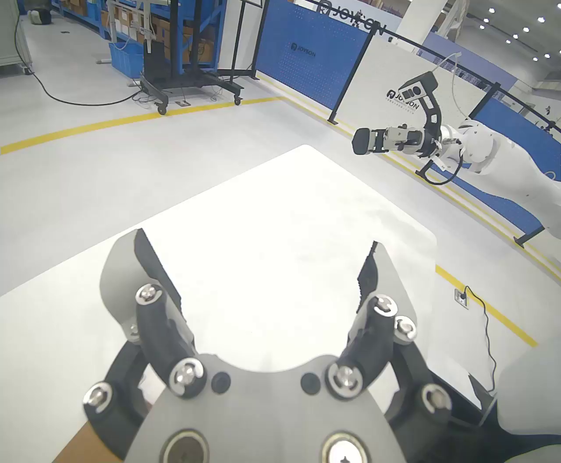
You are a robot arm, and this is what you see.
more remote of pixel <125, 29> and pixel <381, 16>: pixel <381, 16>
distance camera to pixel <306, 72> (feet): 9.5
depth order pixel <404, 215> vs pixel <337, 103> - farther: pixel <337, 103>
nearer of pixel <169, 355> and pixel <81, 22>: pixel <169, 355>
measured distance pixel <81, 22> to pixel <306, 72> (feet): 13.4
